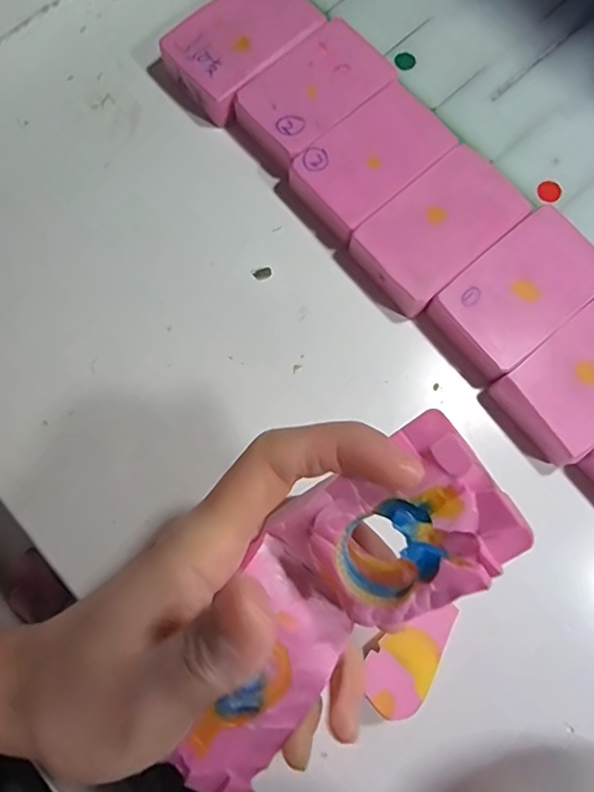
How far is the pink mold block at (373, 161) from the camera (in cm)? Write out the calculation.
Edges: (309, 209), (427, 107)
Physical size ~ 7.1 cm
Size in the image = sqrt((427 - 309)**2 + (209 - 107)**2) = 156 px
Focal length ~ 530 px
Distance = focal length * physical size / size in the image = 530 * 7.1 / 156 = 24.1 cm
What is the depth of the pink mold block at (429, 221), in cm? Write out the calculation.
Edges: (375, 284), (500, 172)
Physical size ~ 7.5 cm
Size in the image = sqrt((500 - 375)**2 + (284 - 172)**2) = 168 px
Distance = focal length * physical size / size in the image = 530 * 7.5 / 168 = 23.7 cm
